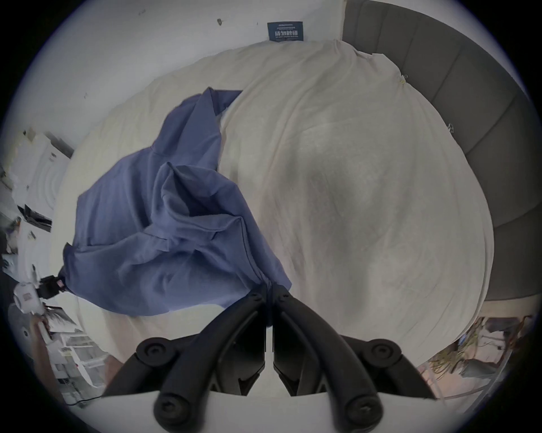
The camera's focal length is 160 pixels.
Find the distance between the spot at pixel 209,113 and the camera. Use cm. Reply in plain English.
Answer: The spot at pixel 209,113 is at a depth of 24 cm.
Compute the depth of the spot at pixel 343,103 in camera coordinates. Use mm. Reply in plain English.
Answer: In camera coordinates, the spot at pixel 343,103 has a depth of 226 mm.
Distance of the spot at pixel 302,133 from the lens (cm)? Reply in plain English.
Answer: The camera is separated from the spot at pixel 302,133 by 22 cm.
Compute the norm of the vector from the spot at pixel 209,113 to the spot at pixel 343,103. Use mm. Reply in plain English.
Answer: Measured in 3D, the distance from the spot at pixel 209,113 to the spot at pixel 343,103 is 244 mm.
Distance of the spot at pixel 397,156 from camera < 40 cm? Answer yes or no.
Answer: yes
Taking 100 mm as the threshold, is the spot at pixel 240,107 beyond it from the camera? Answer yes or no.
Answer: yes
